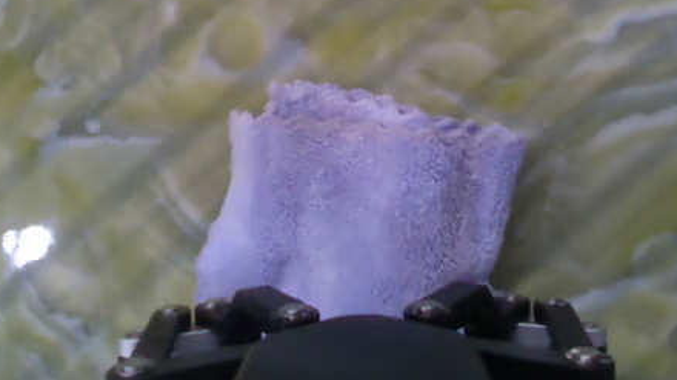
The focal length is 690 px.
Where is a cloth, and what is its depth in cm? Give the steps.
Position in the image: (362, 220)
Opposite edges: (231, 184), (499, 246)
Span in pixels = √((499 − 231)² + (246 − 184)²) = 275 px
Real span ≈ 12.6 cm
Distance = focal length × real span ÷ span in pixels = 690 × 12.6 ÷ 275 = 31.6 cm
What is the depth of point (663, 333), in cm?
35.3
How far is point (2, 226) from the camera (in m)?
0.339
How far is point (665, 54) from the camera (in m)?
0.348
